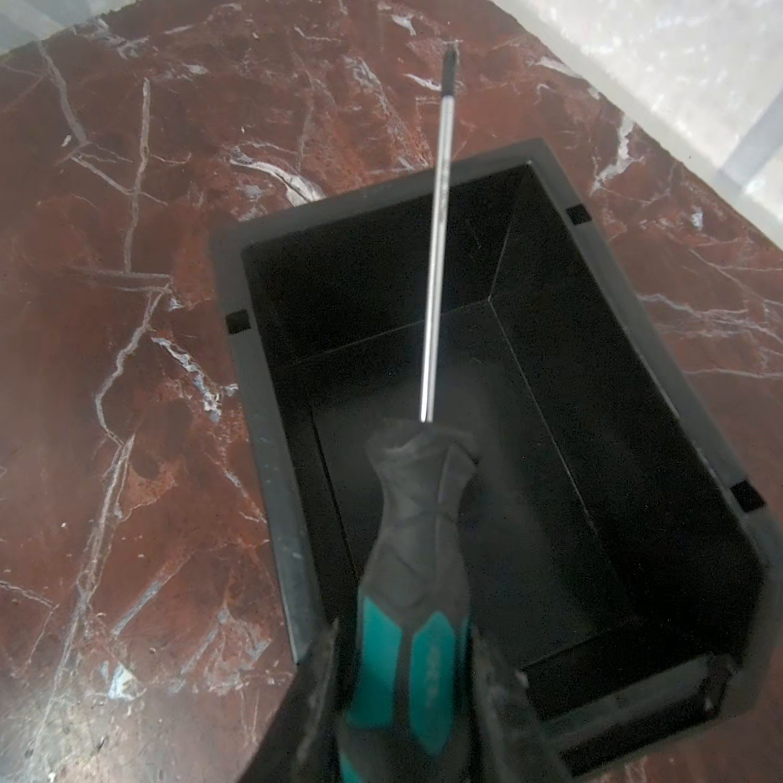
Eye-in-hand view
Q: In order to align with the black bin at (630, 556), should the arm translate left or right?
A. right
B. left
A: A.
Q: Do you know how far the fingertips are from the screwdriver?
A: 2.9 cm
Q: After a 9 cm push forward along its pointing axis, is the end effector still shy of the black bin?
A. Yes
B. No
A: B.
